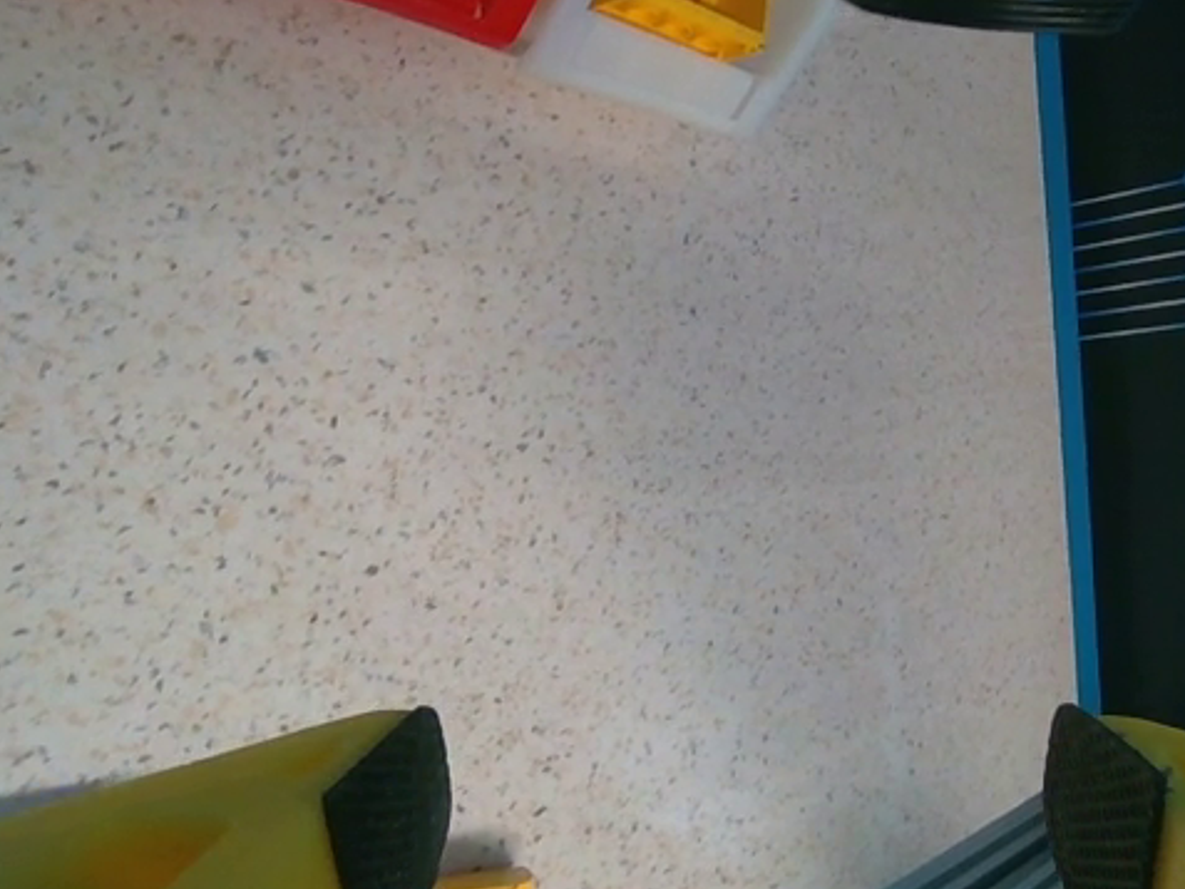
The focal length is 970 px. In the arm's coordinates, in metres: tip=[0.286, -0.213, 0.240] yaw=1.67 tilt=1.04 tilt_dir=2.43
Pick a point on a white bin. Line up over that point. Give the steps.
White bin: at (711, 83)
Going straight down, the gripper lands at: (41, 639)
Offset right in the picture ~ 0.192 m
Offset up in the picture ~ 0.211 m
Picture right, in the arm's axes = (cos(yaw), sin(yaw)) = (cos(1.67), sin(1.67)) = (-0.099, 0.995)
Picture up, in the arm's axes = (-sin(yaw), cos(yaw)) = (-0.995, -0.099)
Move = offset right * picture right + offset up * picture up = 0.192 * (-0.099, 0.995) + 0.211 * (-0.995, -0.099) = (-0.229, 0.170) m
Goal = tip + move = (0.286, -0.213) + (-0.229, 0.170) = (0.057, -0.043) m
Length of the move = sqrt((-0.229)**2 + 0.170**2) = 0.285 m
Lined up before moving (within 0.02 m)? 0.285 >= 0.02, so no
